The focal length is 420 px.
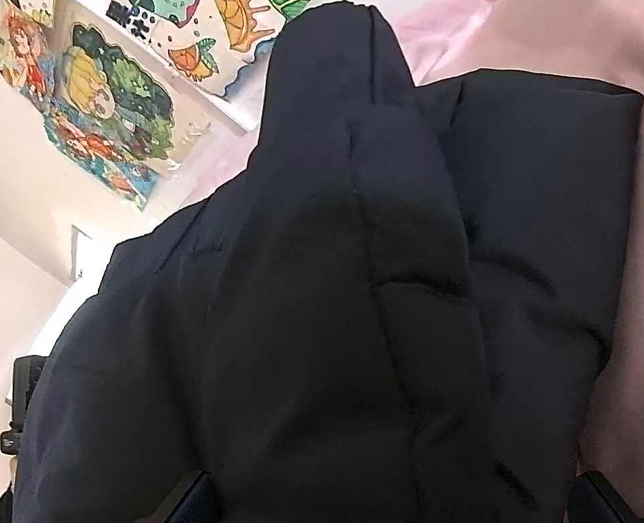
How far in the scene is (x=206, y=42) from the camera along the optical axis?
0.510 metres

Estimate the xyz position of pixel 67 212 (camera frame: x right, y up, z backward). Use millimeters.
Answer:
(-932, 228, -1301)

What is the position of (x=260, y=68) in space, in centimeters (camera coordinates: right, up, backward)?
(-9.4, 27.0, -52.7)

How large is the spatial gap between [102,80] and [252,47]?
0.364 metres

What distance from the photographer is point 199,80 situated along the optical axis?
0.577m

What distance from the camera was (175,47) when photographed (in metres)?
0.536

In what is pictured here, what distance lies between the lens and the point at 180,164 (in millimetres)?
797

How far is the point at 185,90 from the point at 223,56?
0.407 ft

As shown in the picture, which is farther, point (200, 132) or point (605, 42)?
point (200, 132)

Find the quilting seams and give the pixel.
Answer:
(412, 424)

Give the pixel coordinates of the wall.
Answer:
(18, 162)

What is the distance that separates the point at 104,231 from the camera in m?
1.302

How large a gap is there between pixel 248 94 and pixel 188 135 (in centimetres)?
18.8

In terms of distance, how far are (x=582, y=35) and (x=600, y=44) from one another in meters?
0.015

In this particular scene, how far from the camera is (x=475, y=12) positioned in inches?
10.05

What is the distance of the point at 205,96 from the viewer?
608mm

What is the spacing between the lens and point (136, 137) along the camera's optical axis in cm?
76.9
